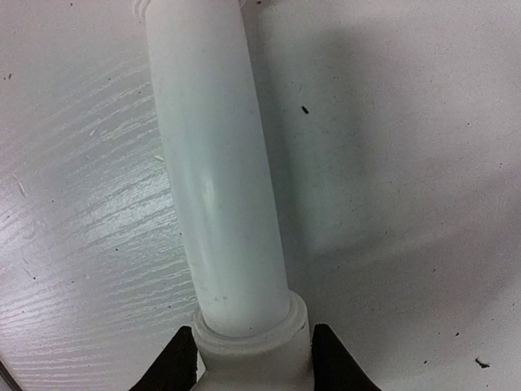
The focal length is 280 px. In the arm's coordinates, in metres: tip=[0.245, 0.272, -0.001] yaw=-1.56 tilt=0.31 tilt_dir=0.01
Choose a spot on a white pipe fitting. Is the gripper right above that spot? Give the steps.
White pipe fitting: at (252, 338)
Spot straight below the gripper: (260, 336)
Error right in the picture ≈ -0.003 m
Error up in the picture ≈ 0.016 m
Picture right, in the arm's axes = (cos(yaw), sin(yaw)) = (cos(-1.56), sin(-1.56)) = (0.011, -1.000)
Picture up, in the arm's axes = (-sin(yaw), cos(yaw)) = (1.000, 0.011)
Move = error right × picture right + error up × picture up = -0.003 × (0.011, -1.000) + 0.016 × (1.000, 0.011) = (0.016, 0.003) m
New position = tip + move = (0.245, 0.272) + (0.016, 0.003) = (0.261, 0.275) m
Length of the move = √(0.016² + 0.003²) = 0.016 m
Lined up (within 0.02 m)? 0.016 < 0.02, so yes
